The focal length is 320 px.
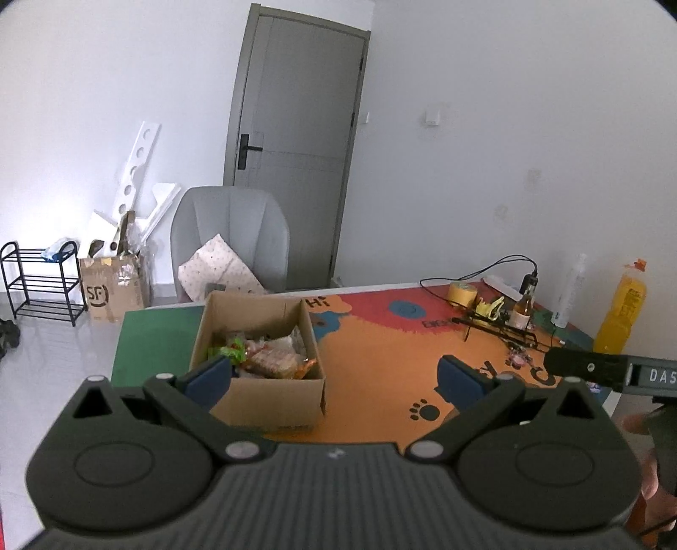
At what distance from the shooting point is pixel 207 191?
115.8 cm

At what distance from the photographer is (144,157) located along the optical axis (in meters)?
1.537

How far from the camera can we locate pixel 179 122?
5.199 feet

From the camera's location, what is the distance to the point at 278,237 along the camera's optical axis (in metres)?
1.220

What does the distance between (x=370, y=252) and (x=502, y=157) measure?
3.582 ft

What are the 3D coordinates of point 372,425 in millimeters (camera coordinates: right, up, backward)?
(52, -201, -412)

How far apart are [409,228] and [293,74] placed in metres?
1.283

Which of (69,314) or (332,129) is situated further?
(332,129)

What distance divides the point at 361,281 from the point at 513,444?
2079 mm

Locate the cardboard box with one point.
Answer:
[270,400]

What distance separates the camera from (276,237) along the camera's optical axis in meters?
1.221

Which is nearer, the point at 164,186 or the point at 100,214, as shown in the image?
the point at 100,214

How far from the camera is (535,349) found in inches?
25.65

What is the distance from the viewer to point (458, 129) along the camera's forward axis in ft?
4.097

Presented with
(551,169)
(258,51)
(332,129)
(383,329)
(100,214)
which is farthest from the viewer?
(332,129)

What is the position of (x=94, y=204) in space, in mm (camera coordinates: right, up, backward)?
(-1510, 493, -1516)

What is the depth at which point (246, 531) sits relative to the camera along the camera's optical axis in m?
0.036

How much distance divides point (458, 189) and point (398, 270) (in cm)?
60.6
